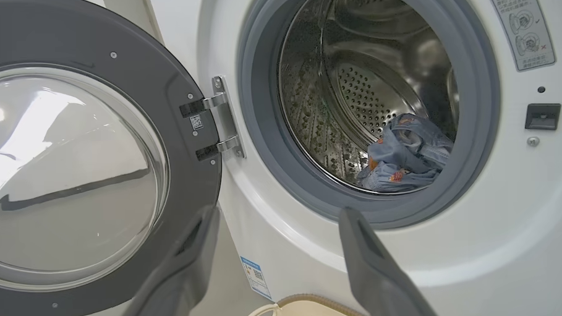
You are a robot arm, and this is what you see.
Please estimate how far the spot at (236, 56) lies from the spot at (108, 25). Report lengths in mm. Just the number.
171
I want to know how far the spot at (556, 247) is from the spot at (62, 17). Report lengths in mm. Just the number.
576
At what distance from the camera does the spot at (62, 17) appear? Report lengths in mm. Just the number.
359
